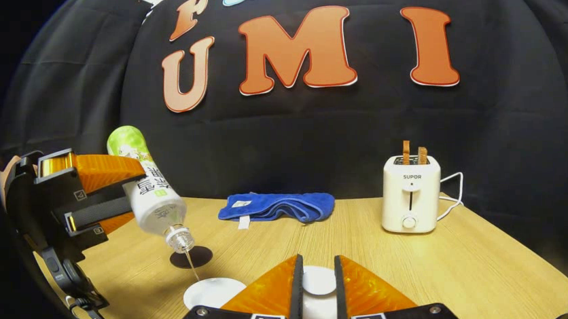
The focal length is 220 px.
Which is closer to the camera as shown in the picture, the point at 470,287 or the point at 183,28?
the point at 470,287

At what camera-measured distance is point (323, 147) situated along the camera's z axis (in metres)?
0.67

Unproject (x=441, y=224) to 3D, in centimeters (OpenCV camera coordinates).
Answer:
(39.3, 17.8, 43.4)

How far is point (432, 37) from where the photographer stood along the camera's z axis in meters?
0.46

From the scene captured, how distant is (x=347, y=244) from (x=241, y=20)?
2.730 ft

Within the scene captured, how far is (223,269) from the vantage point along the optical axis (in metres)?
0.37

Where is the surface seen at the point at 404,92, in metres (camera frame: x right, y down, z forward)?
(0.336, -0.227, 0.548)

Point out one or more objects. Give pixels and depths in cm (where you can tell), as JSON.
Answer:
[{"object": "bottle", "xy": [151, 197]}, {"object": "white lid", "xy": [318, 282]}, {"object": "bench", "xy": [463, 271], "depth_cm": 23.4}, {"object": "teacup", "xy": [210, 292]}]

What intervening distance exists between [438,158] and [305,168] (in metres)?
0.43

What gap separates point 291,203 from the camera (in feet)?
2.10

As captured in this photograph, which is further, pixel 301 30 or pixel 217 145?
pixel 217 145

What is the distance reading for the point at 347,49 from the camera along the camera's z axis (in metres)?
0.56

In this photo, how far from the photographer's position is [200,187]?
2.815ft

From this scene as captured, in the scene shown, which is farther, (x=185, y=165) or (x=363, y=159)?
(x=185, y=165)

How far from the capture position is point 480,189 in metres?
0.53

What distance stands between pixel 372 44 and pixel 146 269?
33.64 inches

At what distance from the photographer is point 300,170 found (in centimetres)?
71.8

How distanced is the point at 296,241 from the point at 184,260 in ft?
0.86
